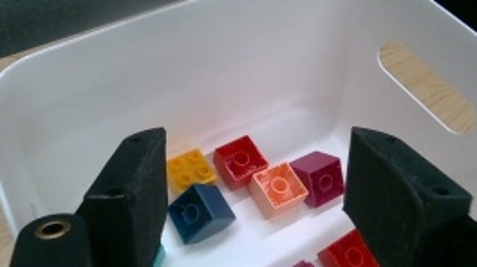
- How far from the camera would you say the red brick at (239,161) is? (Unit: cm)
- 31.4 cm
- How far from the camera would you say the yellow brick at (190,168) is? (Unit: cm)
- 29.8 cm
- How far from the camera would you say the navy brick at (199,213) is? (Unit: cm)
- 27.6 cm
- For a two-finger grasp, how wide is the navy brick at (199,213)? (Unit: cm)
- 3.9 cm
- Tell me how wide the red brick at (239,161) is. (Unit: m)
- 0.036 m
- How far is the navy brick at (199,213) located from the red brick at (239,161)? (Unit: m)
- 0.059 m
